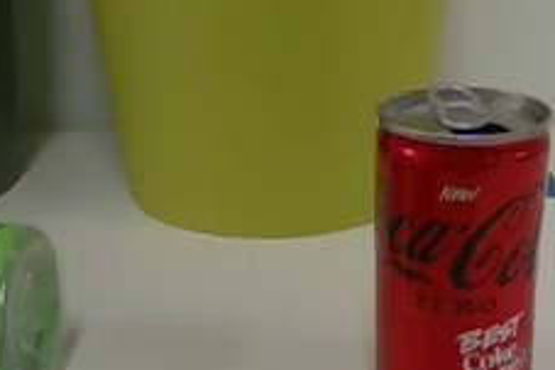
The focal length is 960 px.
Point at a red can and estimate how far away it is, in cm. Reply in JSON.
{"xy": [460, 197], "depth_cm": 26.9}
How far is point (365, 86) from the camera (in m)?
0.43
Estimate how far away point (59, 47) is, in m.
0.58
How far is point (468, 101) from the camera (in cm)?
29.3
